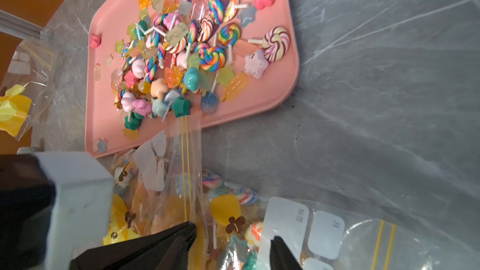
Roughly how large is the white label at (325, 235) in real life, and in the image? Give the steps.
Physical size ≈ 2.7 cm
Edges: (321, 255), (331, 214)
Size in pixels = √((331 - 321)² + (255 - 214)²) = 42 px
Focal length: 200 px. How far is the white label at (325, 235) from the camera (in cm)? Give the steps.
Depth = focal length × physical size / size in pixels = 200 × 2.7 / 42 = 12.9 cm
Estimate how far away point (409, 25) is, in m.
0.140
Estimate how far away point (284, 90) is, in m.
0.181
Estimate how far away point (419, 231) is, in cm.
12.7
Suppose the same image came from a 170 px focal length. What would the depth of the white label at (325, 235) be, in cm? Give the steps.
Depth = focal length × physical size / size in pixels = 170 × 2.7 / 42 = 10.9 cm
